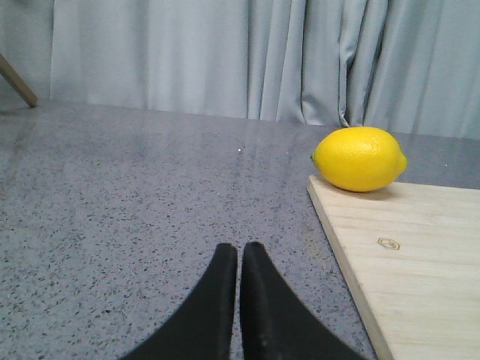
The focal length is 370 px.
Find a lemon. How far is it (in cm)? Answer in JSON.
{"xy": [359, 160], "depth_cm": 35.6}
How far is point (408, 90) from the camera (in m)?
0.745
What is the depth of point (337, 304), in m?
0.252
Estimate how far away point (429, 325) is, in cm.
21.7
